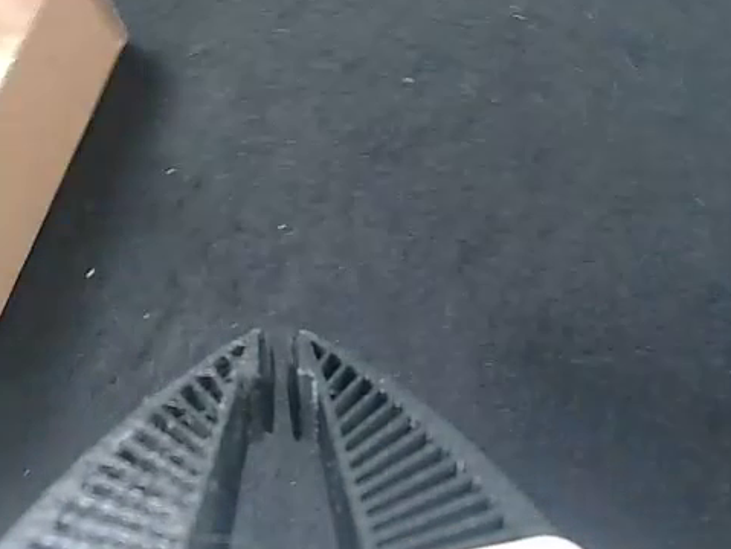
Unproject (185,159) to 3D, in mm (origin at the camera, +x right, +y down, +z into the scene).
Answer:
(-66, -42, 249)

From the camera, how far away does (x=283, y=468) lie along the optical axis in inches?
8.15

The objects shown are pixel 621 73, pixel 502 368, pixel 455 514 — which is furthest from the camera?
pixel 621 73

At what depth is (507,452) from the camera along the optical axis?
20.3 cm

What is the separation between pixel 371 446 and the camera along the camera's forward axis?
0.10 m

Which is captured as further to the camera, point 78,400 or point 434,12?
point 434,12

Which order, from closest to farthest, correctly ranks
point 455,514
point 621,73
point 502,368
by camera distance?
point 455,514
point 502,368
point 621,73

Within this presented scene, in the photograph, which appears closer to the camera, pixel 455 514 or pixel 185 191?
pixel 455 514

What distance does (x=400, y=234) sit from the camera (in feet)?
0.76

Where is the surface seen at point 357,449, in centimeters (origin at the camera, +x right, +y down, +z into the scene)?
(-0.1, 2.6, 10.3)

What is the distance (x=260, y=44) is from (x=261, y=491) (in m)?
0.17

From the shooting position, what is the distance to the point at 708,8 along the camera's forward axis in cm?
25.0

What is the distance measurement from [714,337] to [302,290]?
12.5 cm

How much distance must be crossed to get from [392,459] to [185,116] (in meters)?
0.19

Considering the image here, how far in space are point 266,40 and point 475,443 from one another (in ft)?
0.55

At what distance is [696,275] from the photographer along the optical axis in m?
0.22

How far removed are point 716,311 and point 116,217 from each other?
0.650 ft

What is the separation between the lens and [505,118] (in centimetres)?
24.2

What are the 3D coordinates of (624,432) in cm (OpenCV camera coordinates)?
(7.4, 4.5, 20.3)

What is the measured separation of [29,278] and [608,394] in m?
0.19

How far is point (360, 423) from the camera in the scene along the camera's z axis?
110 mm

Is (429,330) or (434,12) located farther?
(434,12)

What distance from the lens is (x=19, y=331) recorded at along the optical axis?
231mm
